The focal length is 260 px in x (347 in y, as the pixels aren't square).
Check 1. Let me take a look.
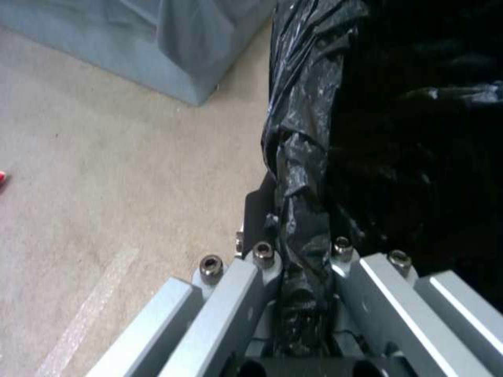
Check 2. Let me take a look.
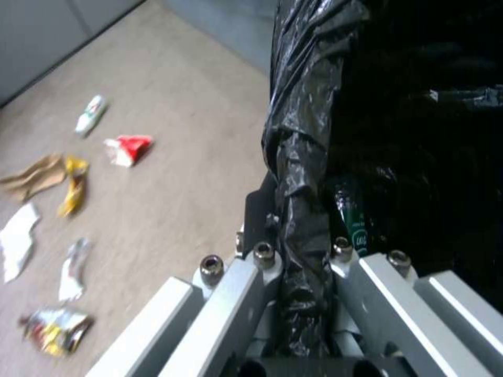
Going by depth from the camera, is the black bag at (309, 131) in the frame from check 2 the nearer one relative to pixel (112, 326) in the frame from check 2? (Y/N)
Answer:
Y.
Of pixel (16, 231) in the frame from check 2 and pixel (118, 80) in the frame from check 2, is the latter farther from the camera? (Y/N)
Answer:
Y.
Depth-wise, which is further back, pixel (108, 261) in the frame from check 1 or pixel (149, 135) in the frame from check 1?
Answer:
Pixel (149, 135) in the frame from check 1.
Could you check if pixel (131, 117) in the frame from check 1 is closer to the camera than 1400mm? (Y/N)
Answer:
Y.
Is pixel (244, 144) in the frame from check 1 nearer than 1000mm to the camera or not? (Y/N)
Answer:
Y.
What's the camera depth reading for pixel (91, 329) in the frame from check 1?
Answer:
About 453mm.
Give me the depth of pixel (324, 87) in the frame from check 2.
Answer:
About 116mm.
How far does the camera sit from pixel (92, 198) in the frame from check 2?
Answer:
About 768mm.
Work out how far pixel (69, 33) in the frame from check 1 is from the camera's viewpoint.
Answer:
About 840mm.
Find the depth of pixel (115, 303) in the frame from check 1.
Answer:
About 471mm.
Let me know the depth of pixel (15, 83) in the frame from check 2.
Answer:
About 1265mm.
